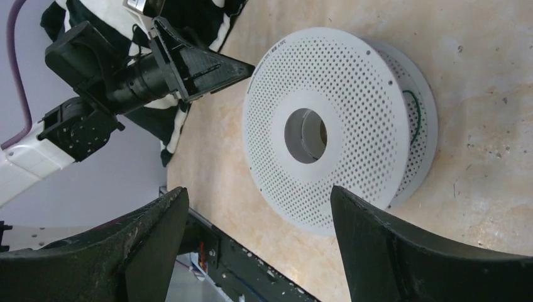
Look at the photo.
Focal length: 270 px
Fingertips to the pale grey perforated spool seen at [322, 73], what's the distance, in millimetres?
138 millimeters.
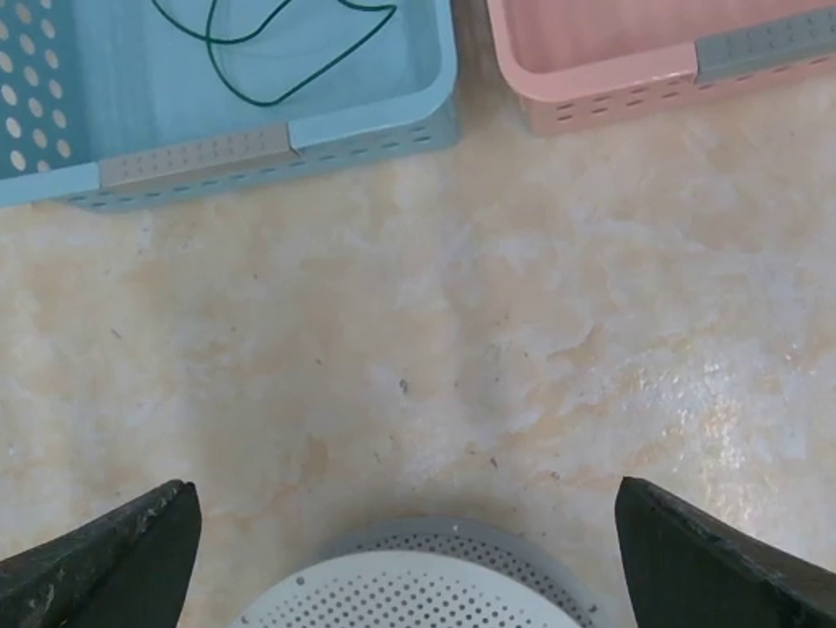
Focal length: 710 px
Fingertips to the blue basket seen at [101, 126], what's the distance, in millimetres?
311 millimeters.
